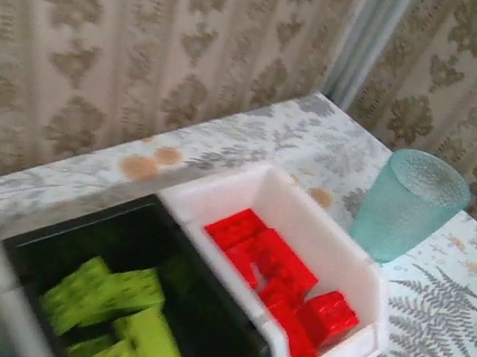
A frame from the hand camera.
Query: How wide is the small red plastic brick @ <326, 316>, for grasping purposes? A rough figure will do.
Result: 4 cm
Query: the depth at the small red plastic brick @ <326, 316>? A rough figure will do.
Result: 34 cm
